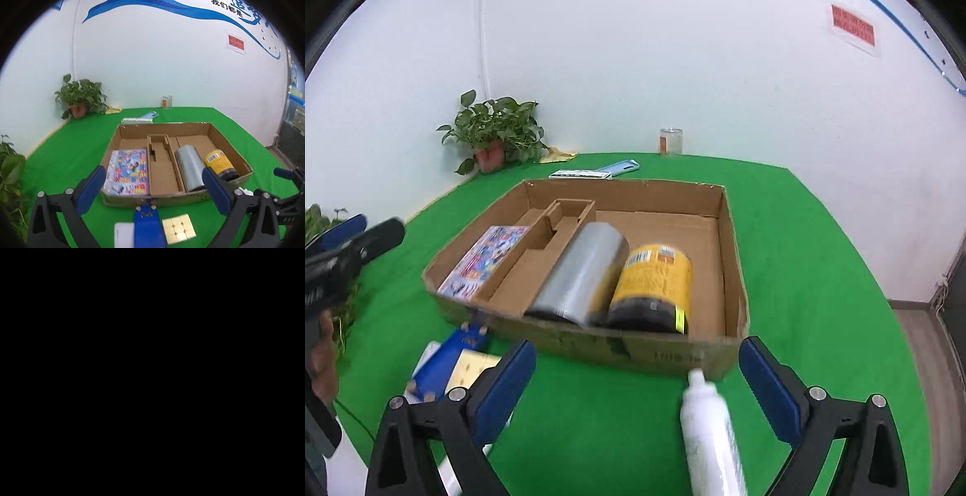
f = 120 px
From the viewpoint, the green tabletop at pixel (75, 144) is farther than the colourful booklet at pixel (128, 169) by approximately twenty centimetres.
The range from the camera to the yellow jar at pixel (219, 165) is twenty-eight centimetres.
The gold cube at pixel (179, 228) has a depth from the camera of seventeen centimetres.
